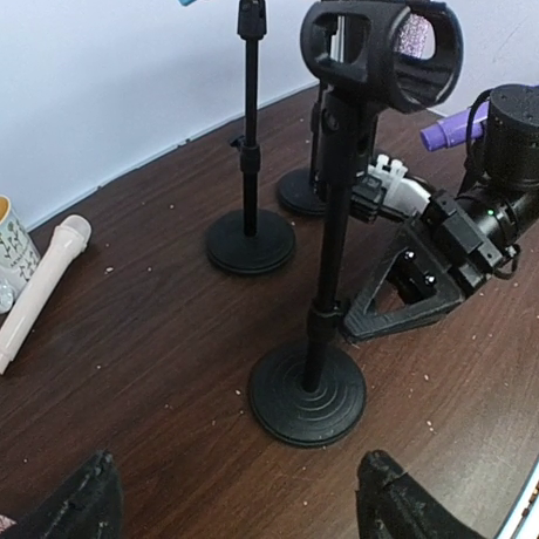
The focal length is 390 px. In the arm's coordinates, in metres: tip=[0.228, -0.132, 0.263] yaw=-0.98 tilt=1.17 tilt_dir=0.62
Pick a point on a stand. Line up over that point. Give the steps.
Stand: at (250, 240)
Going straight down, the gripper lands at: (258, 538)
Offset right in the image ≈ -0.002 m
Offset up in the image ≈ 0.334 m
Image right, in the arm's axes = (cos(yaw), sin(yaw)) = (cos(-0.98), sin(-0.98)) = (0.557, -0.830)
Image up, in the arm's axes = (-sin(yaw), cos(yaw)) = (0.830, 0.557)
Move = offset right · image right + offset up · image up = -0.002 · (0.557, -0.830) + 0.334 · (0.830, 0.557) = (0.276, 0.188) m
New position = tip + move = (0.228, -0.132) + (0.276, 0.188) = (0.504, 0.056) m
Distance to move = √(0.276² + 0.188²) = 0.334 m
Lined up before the move (within 0.02 m)? 0.334 ≥ 0.02, so no
